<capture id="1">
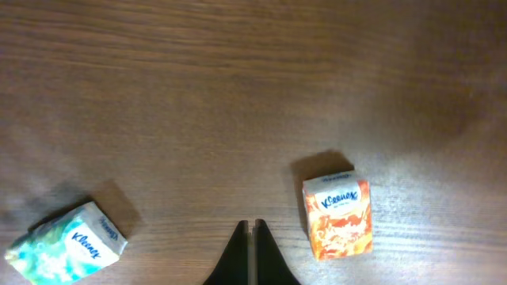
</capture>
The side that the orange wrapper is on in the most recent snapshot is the right.
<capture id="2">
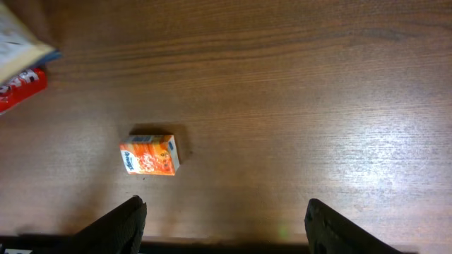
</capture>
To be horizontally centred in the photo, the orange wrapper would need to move right.
